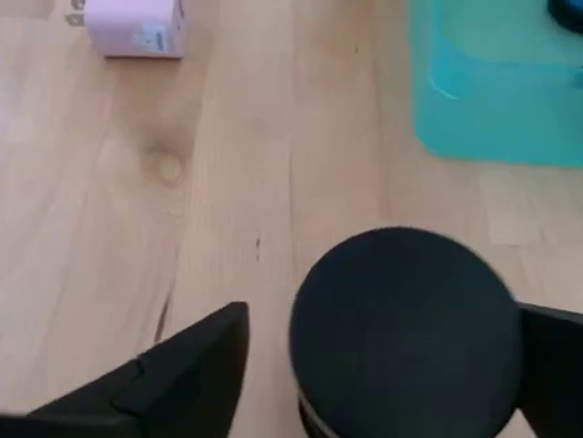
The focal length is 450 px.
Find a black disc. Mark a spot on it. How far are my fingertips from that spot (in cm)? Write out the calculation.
Where the fingertips would meet: at (374, 321), depth ≈ 10.9 cm
Black disc: at (407, 338), depth ≈ 8.4 cm
Ahead = object depth - fingertip depth = 8.4 - 10.9 = -2.5 cm
Right of the fingertips ≈ 0.4 cm
Down from the fingertips ≈ -0.1 cm
Distance = √(ahead² + right² + down²) = √((-2.5)² + 0.4² + (-0.1)²) = 2.5 cm
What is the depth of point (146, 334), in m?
0.18
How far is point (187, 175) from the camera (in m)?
0.21
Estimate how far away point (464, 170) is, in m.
0.23
